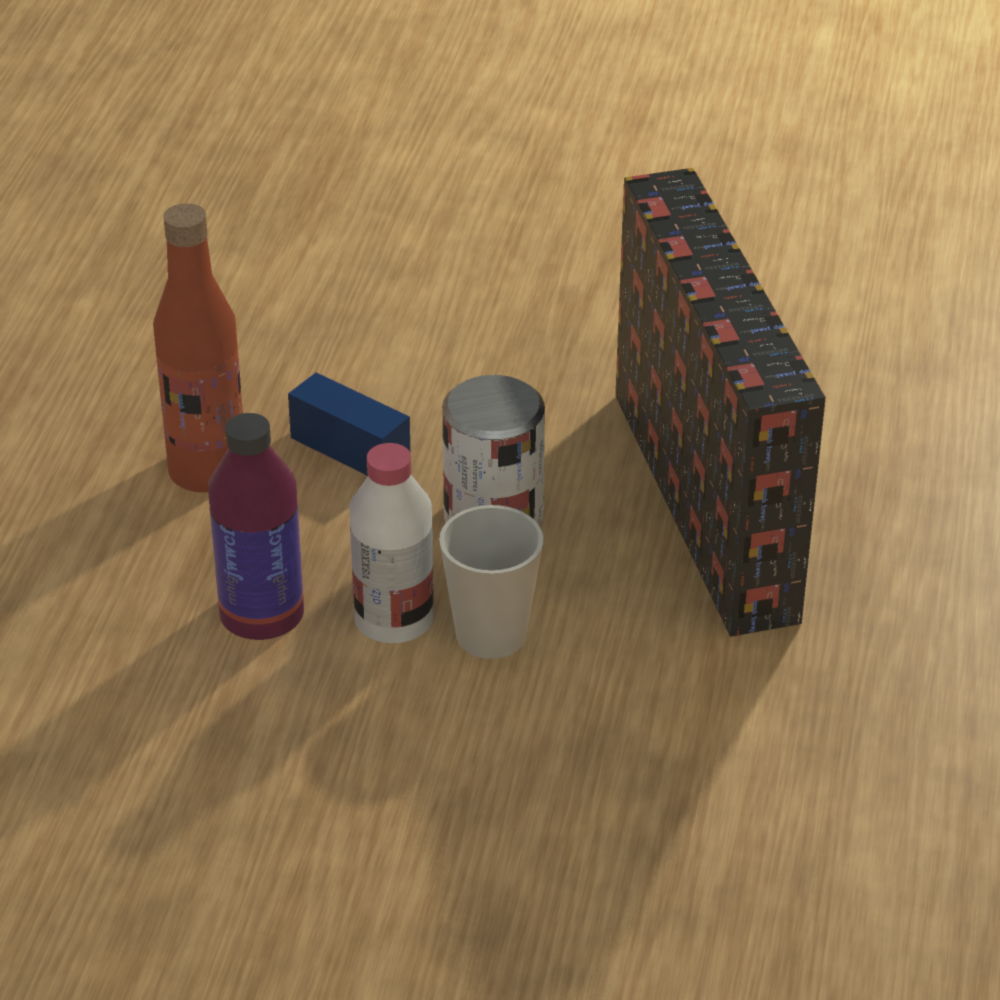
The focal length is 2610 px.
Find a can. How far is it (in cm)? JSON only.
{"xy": [493, 446], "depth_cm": 185.8}
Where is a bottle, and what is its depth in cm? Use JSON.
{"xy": [255, 534], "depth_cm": 178.5}
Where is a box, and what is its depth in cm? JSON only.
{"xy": [717, 401], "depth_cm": 178.7}
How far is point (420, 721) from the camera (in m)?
1.788
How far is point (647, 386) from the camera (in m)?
1.961
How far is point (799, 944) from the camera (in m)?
1.638
